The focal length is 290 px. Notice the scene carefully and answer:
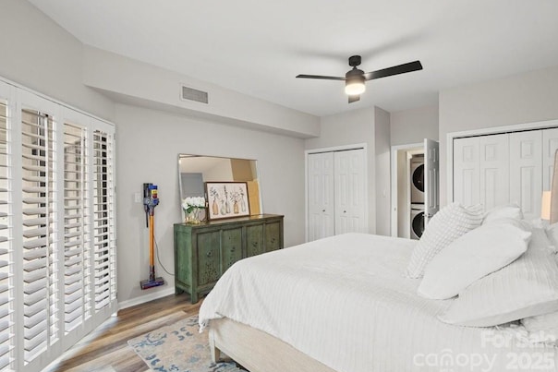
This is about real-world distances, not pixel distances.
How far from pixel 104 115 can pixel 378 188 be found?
3.93 m

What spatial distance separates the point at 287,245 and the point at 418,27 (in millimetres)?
3761

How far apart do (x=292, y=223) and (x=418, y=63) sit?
11.3 ft

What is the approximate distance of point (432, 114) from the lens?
4425 mm

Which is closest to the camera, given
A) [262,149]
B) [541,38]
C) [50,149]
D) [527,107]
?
[50,149]

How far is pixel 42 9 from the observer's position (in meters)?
2.05

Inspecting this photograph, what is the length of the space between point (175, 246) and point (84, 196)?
4.27ft

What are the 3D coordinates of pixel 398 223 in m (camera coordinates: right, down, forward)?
(2.12, 0.67, 5.03)

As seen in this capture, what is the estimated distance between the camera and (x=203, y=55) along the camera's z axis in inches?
110

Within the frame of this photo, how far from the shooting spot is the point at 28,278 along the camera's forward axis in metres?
1.82

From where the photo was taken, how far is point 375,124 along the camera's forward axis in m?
4.53

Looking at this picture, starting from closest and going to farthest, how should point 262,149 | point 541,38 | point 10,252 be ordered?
point 10,252
point 541,38
point 262,149

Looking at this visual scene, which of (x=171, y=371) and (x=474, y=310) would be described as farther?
(x=171, y=371)

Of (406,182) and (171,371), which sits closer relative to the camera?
(171,371)

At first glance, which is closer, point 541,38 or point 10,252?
point 10,252

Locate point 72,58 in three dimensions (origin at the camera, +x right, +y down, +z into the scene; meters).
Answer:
(-1.72, -1.06, 2.39)

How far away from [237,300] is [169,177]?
85.3 inches

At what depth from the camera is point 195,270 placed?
324 centimetres

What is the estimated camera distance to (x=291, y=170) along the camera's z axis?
17.0 feet

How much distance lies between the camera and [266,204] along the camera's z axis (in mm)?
4683

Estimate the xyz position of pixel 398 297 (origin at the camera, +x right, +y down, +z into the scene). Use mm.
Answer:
(556, 519, 1318)

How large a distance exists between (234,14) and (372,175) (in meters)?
3.29

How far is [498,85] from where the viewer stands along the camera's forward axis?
338 centimetres
